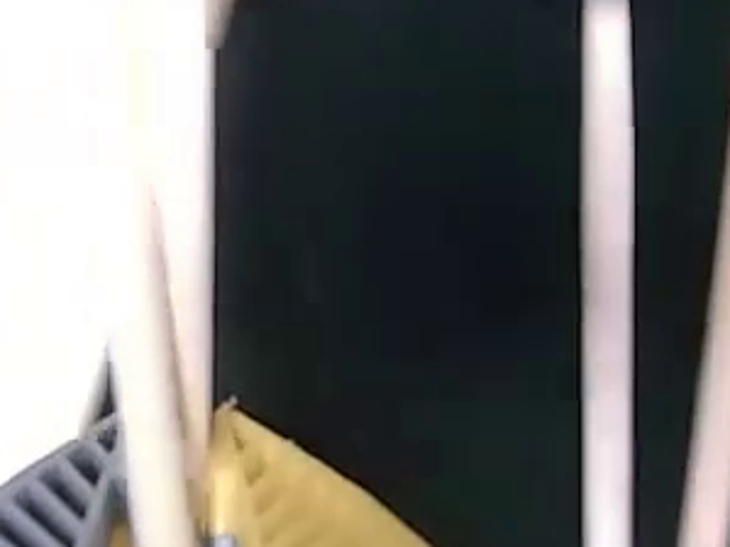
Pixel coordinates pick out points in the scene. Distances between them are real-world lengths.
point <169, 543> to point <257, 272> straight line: 0.035 m.
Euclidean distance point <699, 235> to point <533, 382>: 0.026 m.
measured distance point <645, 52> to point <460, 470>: 0.057 m.
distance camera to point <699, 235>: 0.138 m.
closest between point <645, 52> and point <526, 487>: Point <645, 52>.
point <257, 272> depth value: 0.134 m.
